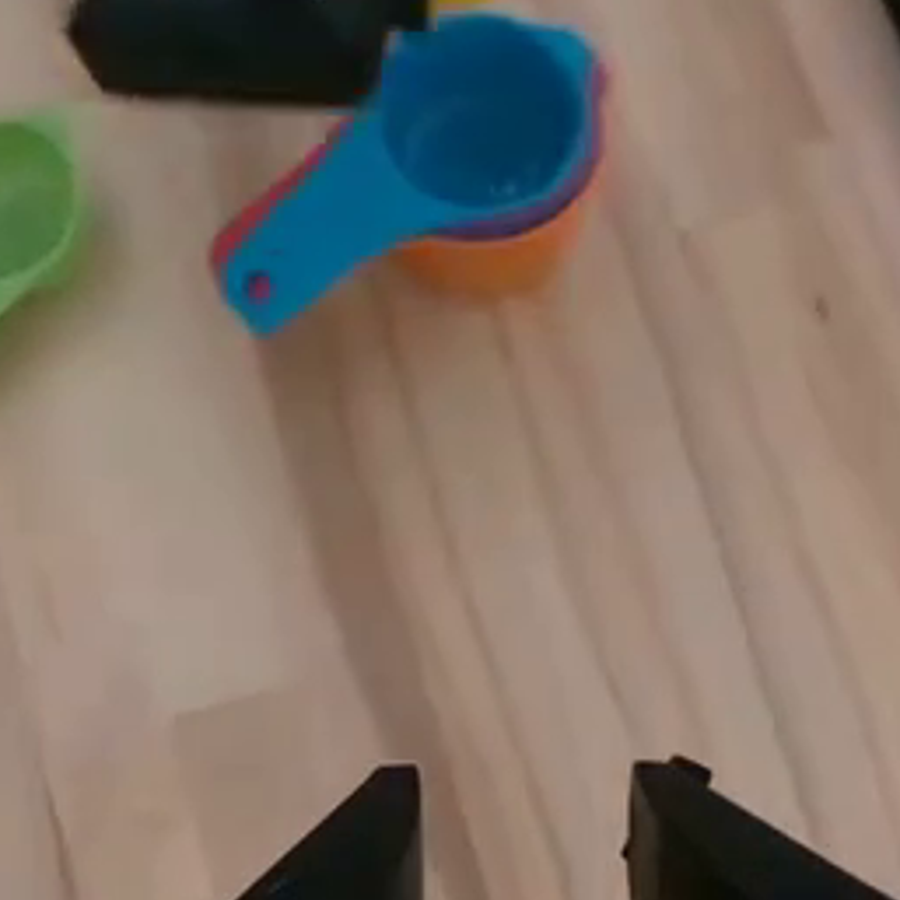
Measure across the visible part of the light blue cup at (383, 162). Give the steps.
Real span: about 13.4 cm
Edges: (224, 231), (597, 71)
Apparent span = sqrt((597 - 224)^2 + (231 - 71)^2) = 406 px
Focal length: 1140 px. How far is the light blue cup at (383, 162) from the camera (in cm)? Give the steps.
Distance = focal length * real span / apparent span = 1140 * 13.4 / 406 = 37.6 cm
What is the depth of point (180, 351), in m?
0.43
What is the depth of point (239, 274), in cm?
37.9
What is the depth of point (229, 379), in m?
0.43
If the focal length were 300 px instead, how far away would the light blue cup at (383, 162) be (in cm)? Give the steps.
Distance = focal length * real span / apparent span = 300 * 13.4 / 406 = 9.9 cm
